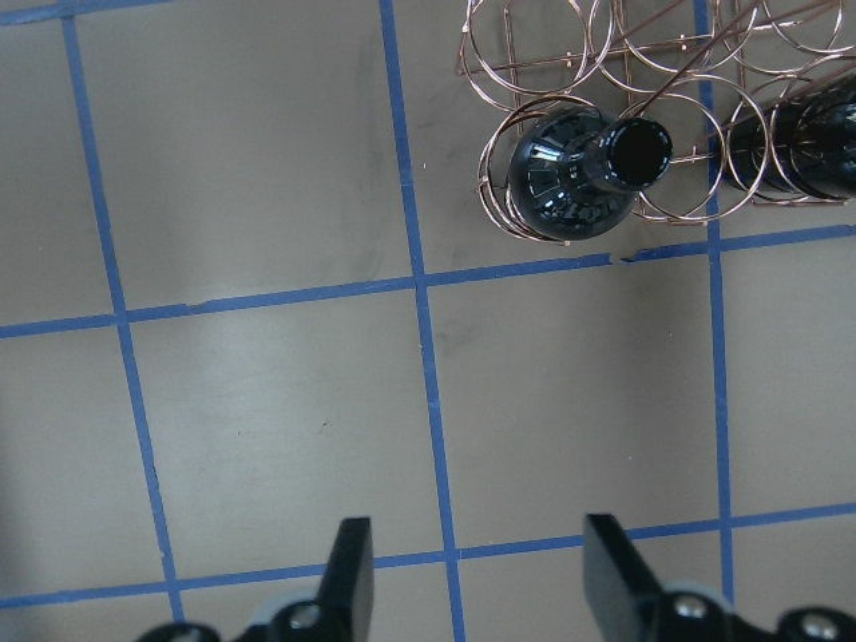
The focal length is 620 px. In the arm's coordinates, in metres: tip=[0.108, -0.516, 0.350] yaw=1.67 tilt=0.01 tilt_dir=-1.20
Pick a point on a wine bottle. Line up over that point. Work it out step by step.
Wine bottle: at (581, 167)
Where the gripper would land: (450, 351)
Error right in the picture ≈ 0.059 m
Error up in the picture ≈ 0.116 m
Picture right, in the arm's axes = (cos(yaw), sin(yaw)) = (cos(1.67), sin(1.67)) = (-0.099, 0.995)
Picture up, in the arm's axes = (-sin(yaw), cos(yaw)) = (-0.995, -0.099)
Move = error right * picture right + error up * picture up = 0.059 * (-0.099, 0.995) + 0.116 * (-0.995, -0.099) = (-0.121, 0.047) m
Goal = tip + move = (0.108, -0.516) + (-0.121, 0.047) = (-0.013, -0.469) m
Distance to move = sqrt((-0.121)^2 + 0.047^2) = 0.130 m
Lined up already (within 0.02 m)? 0.130 >= 0.02, so no
